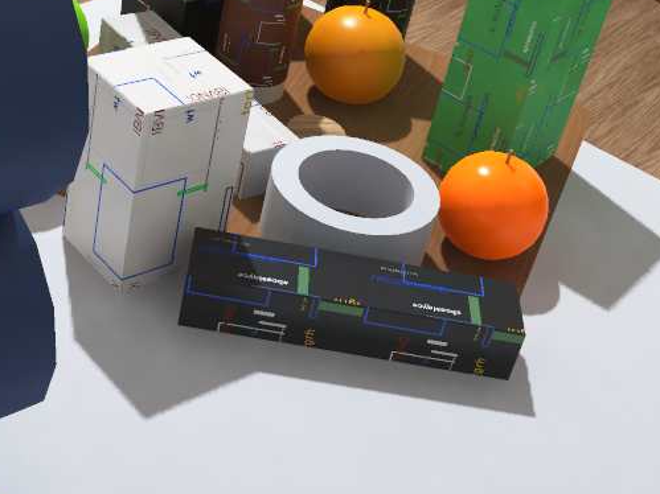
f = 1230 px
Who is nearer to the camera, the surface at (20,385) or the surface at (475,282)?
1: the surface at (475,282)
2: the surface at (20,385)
2

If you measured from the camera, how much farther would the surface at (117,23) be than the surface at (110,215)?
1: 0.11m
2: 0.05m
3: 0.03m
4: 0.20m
4

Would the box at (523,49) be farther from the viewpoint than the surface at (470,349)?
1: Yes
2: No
1

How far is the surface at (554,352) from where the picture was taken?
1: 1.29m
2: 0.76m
2

